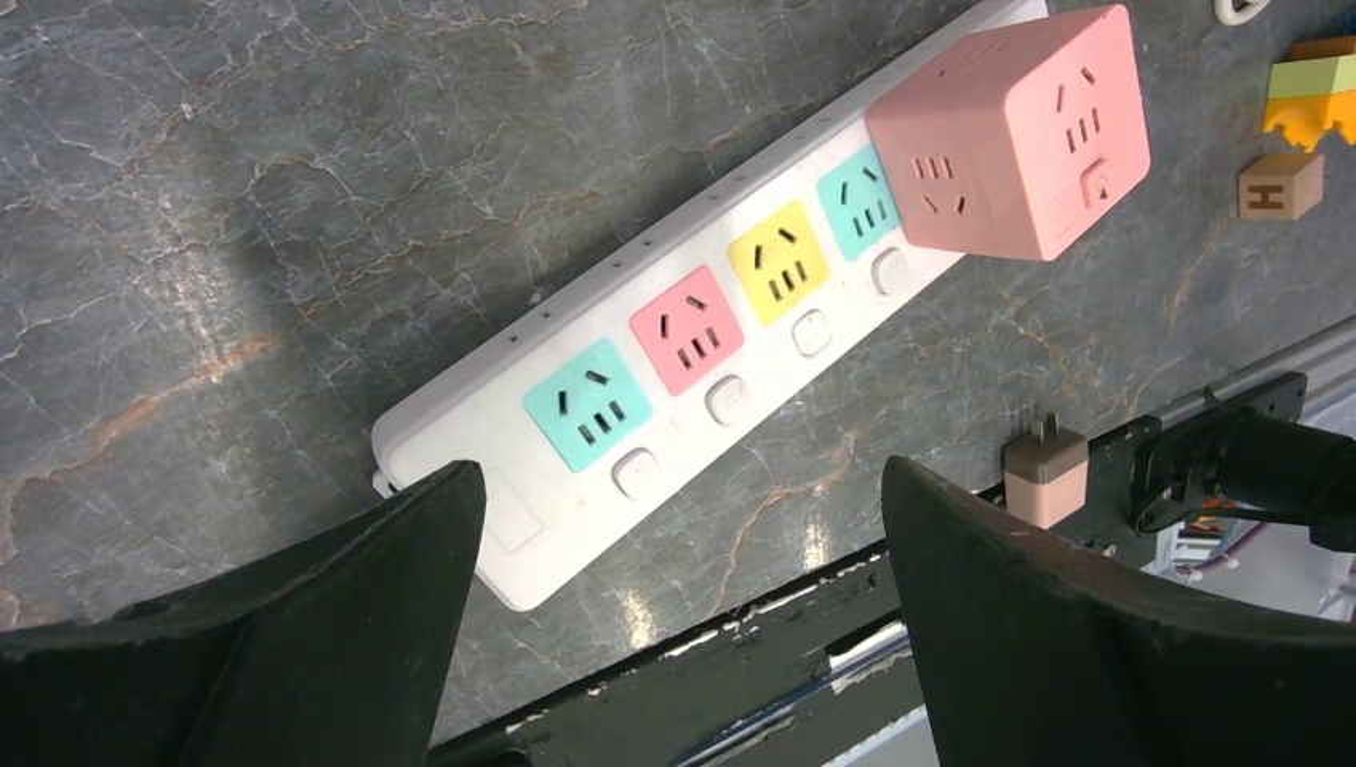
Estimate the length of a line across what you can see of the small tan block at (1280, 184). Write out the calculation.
Actual span ≈ 4.1 cm
Edge pixels: (1280, 154), (1280, 219)
Apparent span = 219 − 154 = 65 px
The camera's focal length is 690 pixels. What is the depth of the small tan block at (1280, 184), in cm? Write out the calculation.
Depth = focal length × actual span / apparent span = 690 × 4.1 / 65 = 43.5 cm
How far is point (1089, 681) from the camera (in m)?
0.072
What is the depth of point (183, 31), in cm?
17.6
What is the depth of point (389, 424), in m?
0.206
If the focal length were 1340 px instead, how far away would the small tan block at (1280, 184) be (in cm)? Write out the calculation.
Depth = focal length × actual span / apparent span = 1340 × 4.1 / 65 = 84.5 cm
